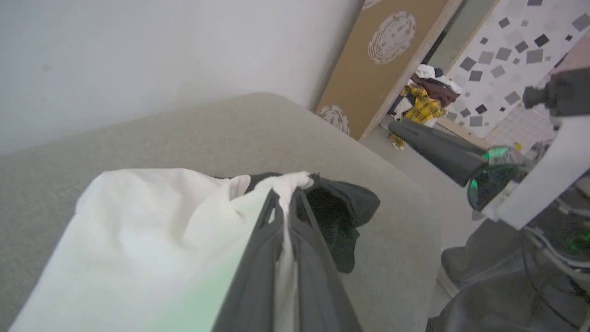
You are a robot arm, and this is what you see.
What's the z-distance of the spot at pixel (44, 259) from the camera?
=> It's about 16.7 cm away.
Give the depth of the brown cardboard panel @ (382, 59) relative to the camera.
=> Roughly 82.2 cm.
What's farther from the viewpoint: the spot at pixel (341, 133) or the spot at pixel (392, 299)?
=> That's the spot at pixel (341, 133).
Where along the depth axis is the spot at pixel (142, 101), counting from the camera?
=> Close to 46.2 cm.
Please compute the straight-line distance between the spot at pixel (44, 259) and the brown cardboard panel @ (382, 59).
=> Estimated: 94.8 cm.
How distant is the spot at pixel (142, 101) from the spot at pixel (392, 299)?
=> About 54.8 cm.
